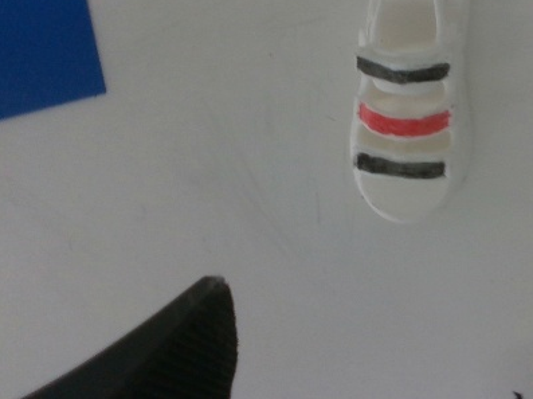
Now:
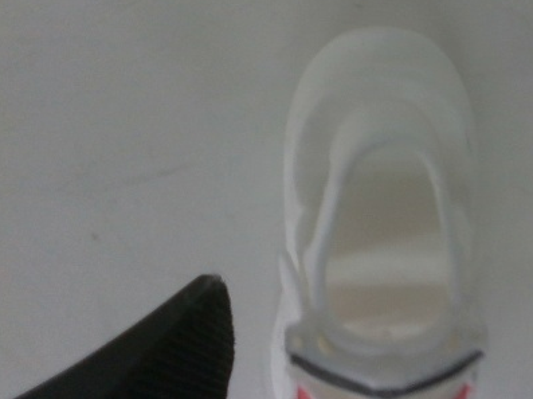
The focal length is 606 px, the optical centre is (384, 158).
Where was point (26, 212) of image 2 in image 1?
[245, 40]
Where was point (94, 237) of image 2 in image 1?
[275, 56]
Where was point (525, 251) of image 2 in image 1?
[507, 85]
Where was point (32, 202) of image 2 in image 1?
[249, 34]
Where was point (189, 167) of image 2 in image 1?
[328, 20]
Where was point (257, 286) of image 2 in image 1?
[353, 93]
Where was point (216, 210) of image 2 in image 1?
[338, 46]
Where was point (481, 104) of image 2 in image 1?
out of view
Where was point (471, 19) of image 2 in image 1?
out of view
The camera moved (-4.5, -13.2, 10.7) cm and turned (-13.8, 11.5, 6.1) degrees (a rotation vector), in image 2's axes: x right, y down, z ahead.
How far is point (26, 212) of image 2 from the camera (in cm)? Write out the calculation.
In image 1: (245, 40)
Lens distortion: small
Corrected for the turn = (245, 40) rotated by (13.8, -11.5, -6.1) degrees = (68, -113)
Disparity in y = -113 - 212 = -325 px
Pixels from centre = -113 - 158 = -271 px
Depth = (focal length * move down - pixels from centre * move ahead) / disparity = (606 * (-13.2) - (-271) * 10.7) / (-325) = (-7999.2 - (-2899.7)) / (-325) = -5099.5 / (-325) = 15.7 cm
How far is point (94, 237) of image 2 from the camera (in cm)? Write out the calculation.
In image 1: (275, 56)
Lens distortion: small
Corrected for the turn = (275, 56) rotated by (13.8, -11.5, -6.1) degrees = (108, -95)
Disparity in y = -95 - 237 = -332 px
Pixels from centre = -95 - 158 = -253 px
Depth = (focal length * move down - pixels from centre * move ahead) / disparity = (606 * (-13.2) - (-253) * 10.7) / (-332) = (-7999.2 - (-2707.1)) / (-332) = -5292.1 / (-332) = 15.9 cm
